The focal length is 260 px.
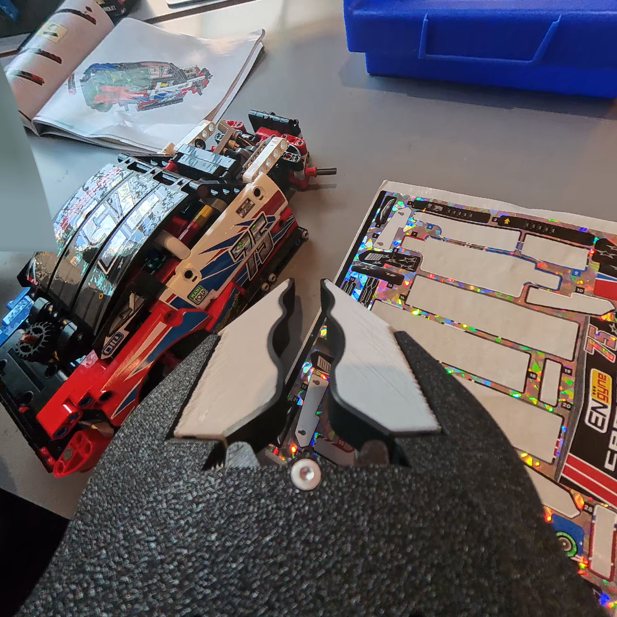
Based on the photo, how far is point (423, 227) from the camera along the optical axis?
0.574 feet

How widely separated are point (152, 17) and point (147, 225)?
1.713 ft

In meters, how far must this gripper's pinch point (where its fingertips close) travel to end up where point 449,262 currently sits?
0.091

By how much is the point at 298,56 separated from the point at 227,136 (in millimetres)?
172

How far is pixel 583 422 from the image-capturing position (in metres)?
0.119

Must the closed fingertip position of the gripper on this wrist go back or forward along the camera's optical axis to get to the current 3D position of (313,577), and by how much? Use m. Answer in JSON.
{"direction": "back", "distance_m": 0.113}

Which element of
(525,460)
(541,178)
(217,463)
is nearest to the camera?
(217,463)

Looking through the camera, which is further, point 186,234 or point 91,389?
point 186,234

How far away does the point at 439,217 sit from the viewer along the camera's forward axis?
0.574 ft

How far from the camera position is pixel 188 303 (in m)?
0.147

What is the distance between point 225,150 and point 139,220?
97 millimetres

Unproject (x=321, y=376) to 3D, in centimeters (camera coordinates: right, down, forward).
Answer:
(0.8, 4.0, 15.4)

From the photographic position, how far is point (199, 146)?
182 millimetres

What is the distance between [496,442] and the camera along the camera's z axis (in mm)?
61

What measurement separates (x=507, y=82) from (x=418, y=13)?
82 mm

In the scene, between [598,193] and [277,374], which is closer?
[277,374]

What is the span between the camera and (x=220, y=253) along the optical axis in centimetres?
15.1

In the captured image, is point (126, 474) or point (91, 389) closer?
point (126, 474)

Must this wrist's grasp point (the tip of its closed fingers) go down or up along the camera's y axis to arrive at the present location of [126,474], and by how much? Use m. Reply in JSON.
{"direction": "down", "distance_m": 0.049}

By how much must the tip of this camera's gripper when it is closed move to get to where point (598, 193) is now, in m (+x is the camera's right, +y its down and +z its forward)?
(0.176, -0.055, 0.004)

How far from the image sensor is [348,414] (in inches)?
2.71

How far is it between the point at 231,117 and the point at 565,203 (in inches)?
11.53

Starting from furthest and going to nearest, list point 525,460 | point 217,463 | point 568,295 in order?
point 568,295 > point 525,460 > point 217,463

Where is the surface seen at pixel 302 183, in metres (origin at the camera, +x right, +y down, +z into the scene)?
(-0.004, -0.098, 0.202)

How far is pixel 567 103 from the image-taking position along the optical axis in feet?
0.607

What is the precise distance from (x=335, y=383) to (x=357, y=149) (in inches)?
8.19

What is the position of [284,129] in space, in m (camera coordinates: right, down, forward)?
(-0.018, -0.136, 0.197)
